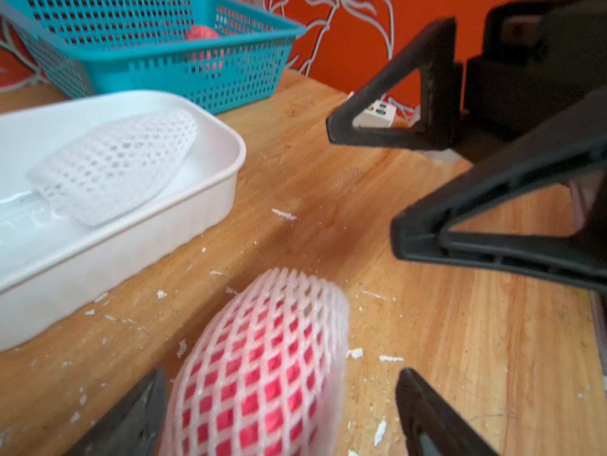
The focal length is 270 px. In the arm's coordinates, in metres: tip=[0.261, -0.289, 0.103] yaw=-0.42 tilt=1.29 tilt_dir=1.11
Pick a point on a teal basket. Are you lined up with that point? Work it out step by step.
Teal basket: pixel (92, 59)
Going straight down, the gripper lands at: (262, 442)
Error right in the picture ≈ -0.169 m
Error up in the picture ≈ 0.229 m
Picture right, in the arm's axes = (cos(yaw), sin(yaw)) = (cos(-0.42), sin(-0.42)) = (0.913, -0.408)
Picture up, in the arm's axes = (-sin(yaw), cos(yaw)) = (0.408, 0.913)
Move = error right × picture right + error up × picture up = -0.169 × (0.913, -0.408) + 0.229 × (0.408, 0.913) = (-0.061, 0.278) m
Target = tip + move = (0.261, -0.289) + (-0.061, 0.278) = (0.200, -0.011) m
Distance to move = √((-0.061)² + 0.278²) = 0.285 m
Lined up (within 0.02 m)? 0.285 ≥ 0.02, so no
